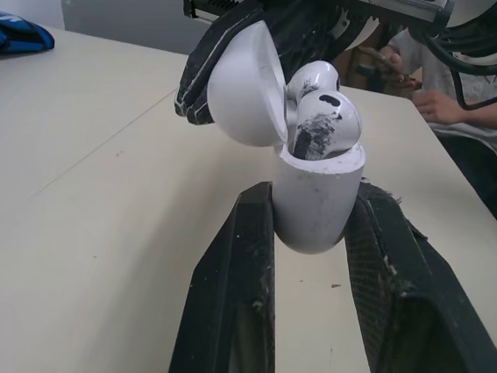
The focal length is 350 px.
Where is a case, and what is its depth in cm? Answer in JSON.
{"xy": [317, 197], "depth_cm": 7.2}
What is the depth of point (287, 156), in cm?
7.3
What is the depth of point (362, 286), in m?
0.071
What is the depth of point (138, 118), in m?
0.377
